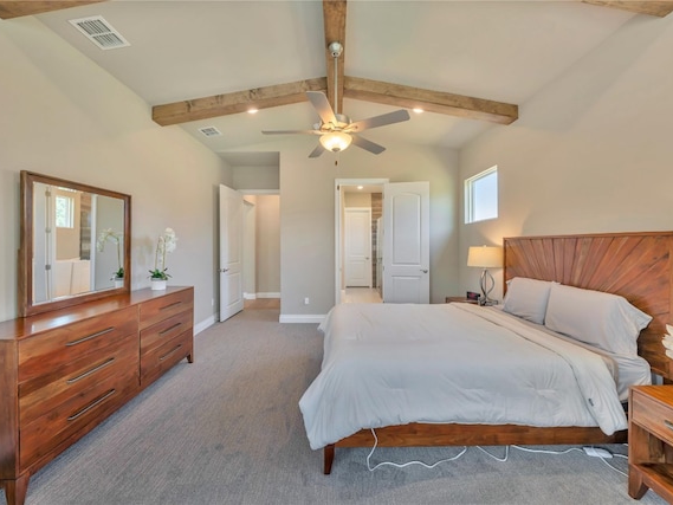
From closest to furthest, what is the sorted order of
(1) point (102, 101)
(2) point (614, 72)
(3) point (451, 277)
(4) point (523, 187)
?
(2) point (614, 72) → (1) point (102, 101) → (4) point (523, 187) → (3) point (451, 277)

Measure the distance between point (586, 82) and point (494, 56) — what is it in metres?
0.76

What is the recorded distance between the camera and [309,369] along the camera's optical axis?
9.95 feet

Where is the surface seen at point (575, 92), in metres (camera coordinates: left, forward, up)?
(-2.06, 2.49, 1.38)

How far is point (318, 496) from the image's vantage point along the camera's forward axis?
1.51 metres

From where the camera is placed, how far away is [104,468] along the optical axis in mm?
1679

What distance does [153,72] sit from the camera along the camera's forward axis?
271 cm

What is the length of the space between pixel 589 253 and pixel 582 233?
8.3 inches

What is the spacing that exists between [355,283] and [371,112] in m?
5.51

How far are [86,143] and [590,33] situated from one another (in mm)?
4115

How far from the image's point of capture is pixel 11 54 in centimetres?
185

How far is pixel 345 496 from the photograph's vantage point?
1.51m

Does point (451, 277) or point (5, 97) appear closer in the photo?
point (5, 97)

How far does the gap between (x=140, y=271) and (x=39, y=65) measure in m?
1.88

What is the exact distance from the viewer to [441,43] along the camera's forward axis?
2.46m

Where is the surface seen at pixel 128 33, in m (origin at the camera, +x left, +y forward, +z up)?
(1.62, 2.22, 1.71)

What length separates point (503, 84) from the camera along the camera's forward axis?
2917 mm

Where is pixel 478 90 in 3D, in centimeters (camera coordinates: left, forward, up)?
(-152, 308, 174)

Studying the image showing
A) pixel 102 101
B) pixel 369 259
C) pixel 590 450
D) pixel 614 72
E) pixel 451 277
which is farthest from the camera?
pixel 369 259

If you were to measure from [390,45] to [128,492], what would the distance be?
3.68 metres

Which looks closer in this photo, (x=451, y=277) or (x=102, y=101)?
(x=102, y=101)

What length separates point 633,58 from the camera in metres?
2.02

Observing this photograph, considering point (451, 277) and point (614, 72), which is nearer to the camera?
point (614, 72)
